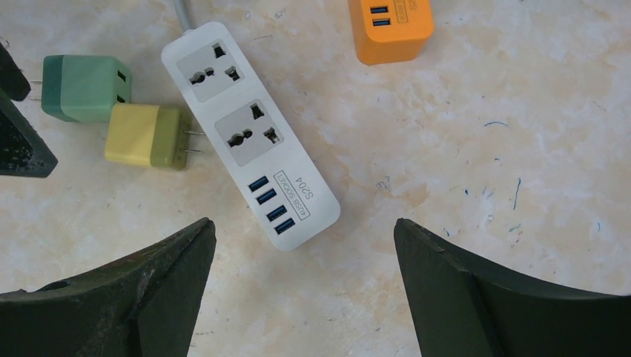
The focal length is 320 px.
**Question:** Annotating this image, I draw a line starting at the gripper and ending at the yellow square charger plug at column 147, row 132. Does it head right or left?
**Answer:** left

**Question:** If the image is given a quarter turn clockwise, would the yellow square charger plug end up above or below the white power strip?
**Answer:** above

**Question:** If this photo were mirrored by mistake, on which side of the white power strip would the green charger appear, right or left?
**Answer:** right

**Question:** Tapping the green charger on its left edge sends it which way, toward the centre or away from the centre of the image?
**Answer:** toward the centre

